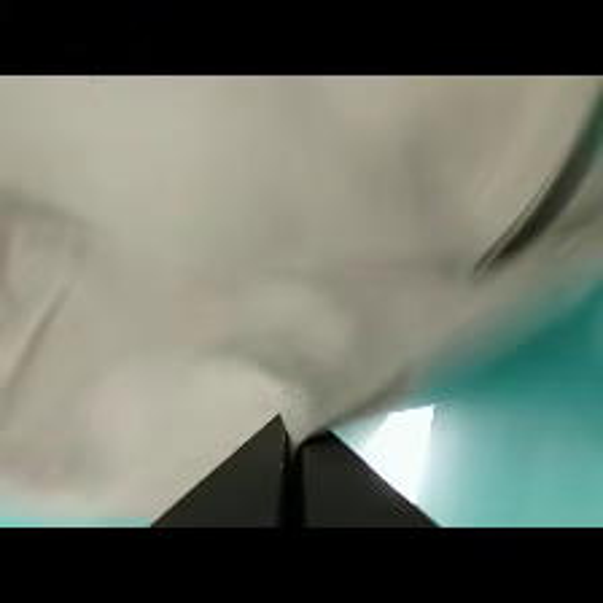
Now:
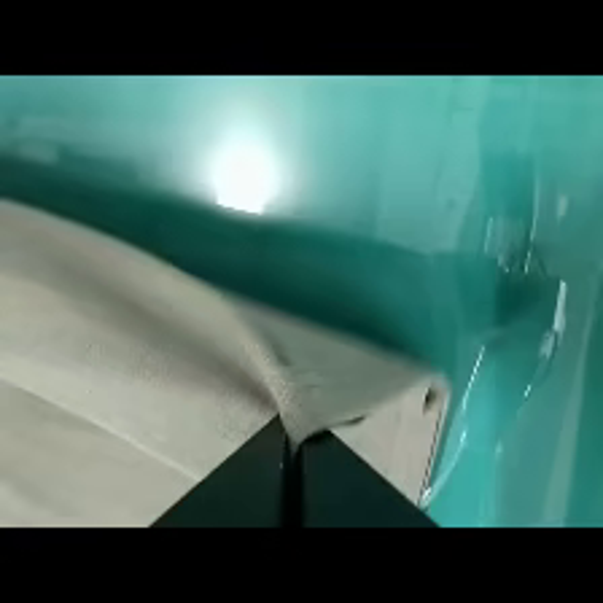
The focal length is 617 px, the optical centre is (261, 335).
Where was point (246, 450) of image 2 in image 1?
on the gripper
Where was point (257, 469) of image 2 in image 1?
on the gripper
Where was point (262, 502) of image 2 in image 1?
on the gripper
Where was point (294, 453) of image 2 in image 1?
on the gripper
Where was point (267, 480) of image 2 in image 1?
on the gripper
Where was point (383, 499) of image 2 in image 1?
on the gripper
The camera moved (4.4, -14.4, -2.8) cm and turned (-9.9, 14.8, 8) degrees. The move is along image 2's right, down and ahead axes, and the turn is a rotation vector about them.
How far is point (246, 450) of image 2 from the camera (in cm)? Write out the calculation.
Same point in image 1: it moves with the camera, so can't triangulate
Depth by eye ≈ 13.8 cm
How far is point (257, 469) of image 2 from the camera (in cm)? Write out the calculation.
Same point in image 1: it moves with the camera, so can't triangulate
Depth by eye ≈ 12.8 cm
